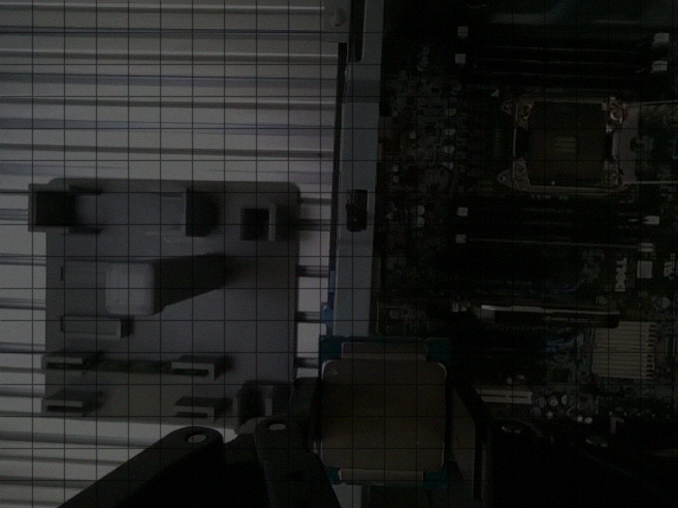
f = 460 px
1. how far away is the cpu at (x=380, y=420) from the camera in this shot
156mm
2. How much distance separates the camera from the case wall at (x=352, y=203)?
213mm
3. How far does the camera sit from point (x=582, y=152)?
348mm
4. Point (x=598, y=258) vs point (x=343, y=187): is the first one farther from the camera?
yep
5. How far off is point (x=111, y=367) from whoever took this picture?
383mm
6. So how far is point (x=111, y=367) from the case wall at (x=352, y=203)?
287mm
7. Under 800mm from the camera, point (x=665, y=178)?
yep
